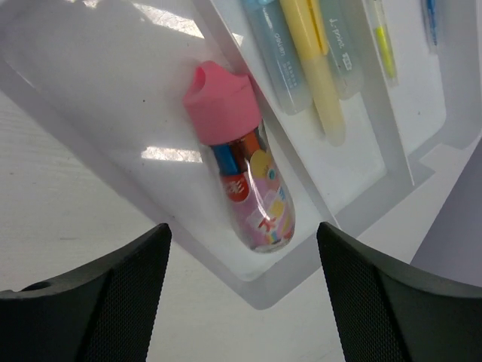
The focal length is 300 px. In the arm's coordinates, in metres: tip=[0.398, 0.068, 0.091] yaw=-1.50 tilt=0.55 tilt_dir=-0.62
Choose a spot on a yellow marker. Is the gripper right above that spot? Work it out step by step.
Yellow marker: at (312, 67)
Going straight down, the gripper lands at: (205, 165)
Offset right in the image: about 0.070 m
Offset up in the image: about 0.065 m
Image right, in the arm's axes = (cos(yaw), sin(yaw)) = (cos(-1.50), sin(-1.50)) = (0.071, -0.997)
Image up, in the arm's axes = (-sin(yaw), cos(yaw)) = (0.997, 0.071)
Move = offset right * image right + offset up * image up = 0.070 * (0.071, -0.997) + 0.065 * (0.997, 0.071) = (0.070, -0.065) m
New position = tip + move = (0.398, 0.068) + (0.070, -0.065) = (0.468, 0.003) m
Length of the move = sqrt(0.070^2 + (-0.065)^2) = 0.096 m
Lined up (within 0.02 m)? 0.096 >= 0.02, so no
